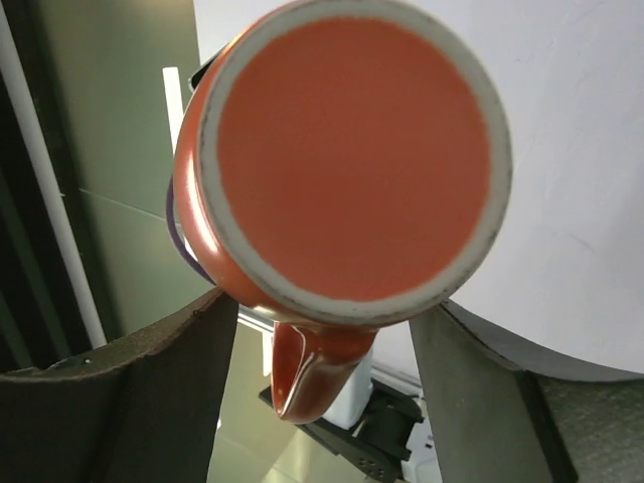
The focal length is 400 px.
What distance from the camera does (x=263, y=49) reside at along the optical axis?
0.077 meters

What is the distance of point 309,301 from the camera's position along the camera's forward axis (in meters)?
0.074

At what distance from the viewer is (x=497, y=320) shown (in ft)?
2.284

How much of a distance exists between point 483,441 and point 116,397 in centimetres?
7.2

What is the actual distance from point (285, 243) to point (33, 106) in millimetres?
2011

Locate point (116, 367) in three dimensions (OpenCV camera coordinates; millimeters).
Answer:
(-38, 22, 70)

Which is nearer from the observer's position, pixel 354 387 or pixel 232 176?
pixel 232 176

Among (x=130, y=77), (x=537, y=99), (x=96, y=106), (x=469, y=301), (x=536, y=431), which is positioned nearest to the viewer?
(x=536, y=431)

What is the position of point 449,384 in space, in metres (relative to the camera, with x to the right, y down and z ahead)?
(0.033, 0.037, 0.104)

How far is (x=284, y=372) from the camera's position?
0.140 metres

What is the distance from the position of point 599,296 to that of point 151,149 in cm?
133.1

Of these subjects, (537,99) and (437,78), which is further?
(537,99)

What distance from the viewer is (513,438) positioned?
0.224ft

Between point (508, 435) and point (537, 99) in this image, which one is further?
point (537, 99)

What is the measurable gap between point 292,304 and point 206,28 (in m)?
0.809

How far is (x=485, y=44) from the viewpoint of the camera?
1.746 ft

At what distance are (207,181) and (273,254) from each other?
1.8 cm

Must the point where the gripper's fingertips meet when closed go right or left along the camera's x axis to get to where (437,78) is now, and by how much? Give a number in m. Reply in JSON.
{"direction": "right", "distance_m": 0.024}

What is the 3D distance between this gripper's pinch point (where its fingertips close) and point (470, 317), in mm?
62

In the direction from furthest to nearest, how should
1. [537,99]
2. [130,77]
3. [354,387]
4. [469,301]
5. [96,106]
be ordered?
1. [96,106]
2. [130,77]
3. [469,301]
4. [537,99]
5. [354,387]

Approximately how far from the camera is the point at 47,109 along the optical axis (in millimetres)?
1541

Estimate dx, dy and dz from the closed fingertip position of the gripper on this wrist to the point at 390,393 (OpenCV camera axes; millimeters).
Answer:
(82, 172, 346)

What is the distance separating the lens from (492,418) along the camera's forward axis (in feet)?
0.251

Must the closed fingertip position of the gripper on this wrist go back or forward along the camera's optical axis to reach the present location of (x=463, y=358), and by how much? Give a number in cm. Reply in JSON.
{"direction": "back", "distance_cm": 5.6}

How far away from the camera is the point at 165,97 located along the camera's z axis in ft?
3.949

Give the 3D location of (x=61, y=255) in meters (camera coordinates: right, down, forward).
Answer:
(-1.357, 0.054, 1.997)

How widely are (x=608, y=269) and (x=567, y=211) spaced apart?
0.105 m
